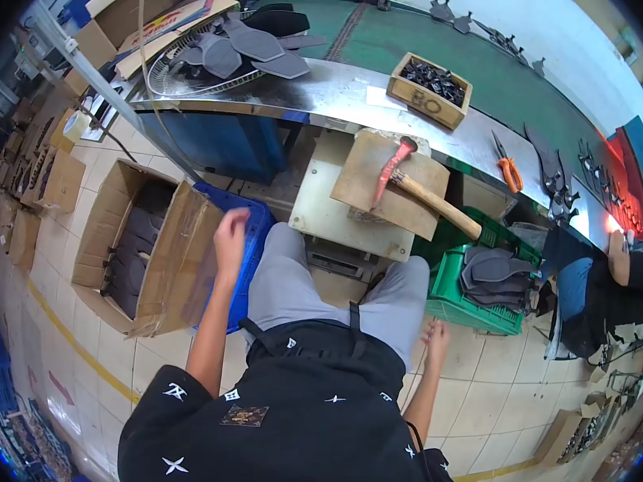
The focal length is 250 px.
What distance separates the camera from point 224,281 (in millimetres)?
430

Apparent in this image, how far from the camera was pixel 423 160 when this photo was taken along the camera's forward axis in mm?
413

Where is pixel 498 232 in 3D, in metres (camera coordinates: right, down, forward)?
(0.571, -0.033, 0.649)

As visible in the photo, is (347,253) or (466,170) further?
(347,253)

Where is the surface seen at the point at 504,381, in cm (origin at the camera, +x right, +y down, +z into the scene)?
(116.9, 88.1, 105.2)

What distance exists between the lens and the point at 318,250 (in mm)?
1081

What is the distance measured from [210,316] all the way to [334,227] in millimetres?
317

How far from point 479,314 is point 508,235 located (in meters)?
0.285

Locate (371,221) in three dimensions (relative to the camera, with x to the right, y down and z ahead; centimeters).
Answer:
(10.9, -4.2, 53.0)

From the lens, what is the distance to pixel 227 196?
96.9 centimetres

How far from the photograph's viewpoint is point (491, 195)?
133.4 centimetres

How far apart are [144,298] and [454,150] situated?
31.13 inches

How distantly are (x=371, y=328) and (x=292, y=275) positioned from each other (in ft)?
0.725

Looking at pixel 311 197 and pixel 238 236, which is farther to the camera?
pixel 311 197

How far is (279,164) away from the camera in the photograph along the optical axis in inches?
41.57

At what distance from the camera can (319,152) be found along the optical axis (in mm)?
579

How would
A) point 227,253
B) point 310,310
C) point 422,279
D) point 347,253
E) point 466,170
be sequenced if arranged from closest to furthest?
1. point 227,253
2. point 310,310
3. point 422,279
4. point 466,170
5. point 347,253

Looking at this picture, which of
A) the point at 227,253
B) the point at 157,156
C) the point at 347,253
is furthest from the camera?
the point at 157,156

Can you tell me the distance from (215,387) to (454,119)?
71.5cm

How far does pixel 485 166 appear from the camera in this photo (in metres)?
0.456

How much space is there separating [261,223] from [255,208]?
0.064 meters

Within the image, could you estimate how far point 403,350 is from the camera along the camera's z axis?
49.1 cm

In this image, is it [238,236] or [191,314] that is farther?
[191,314]
